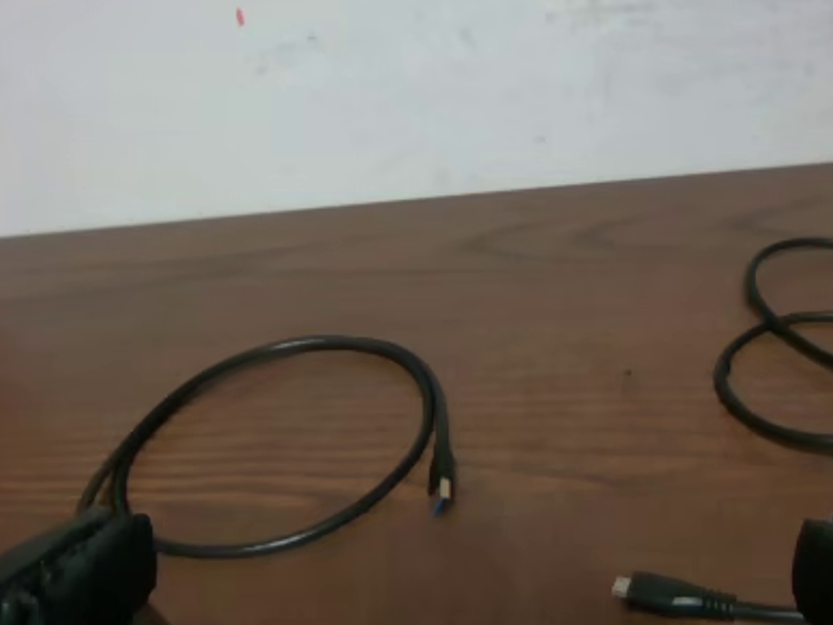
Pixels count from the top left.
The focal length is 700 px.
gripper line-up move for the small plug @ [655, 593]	0.068 m to the right, 0.147 m down
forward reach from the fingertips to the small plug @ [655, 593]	0.122 m
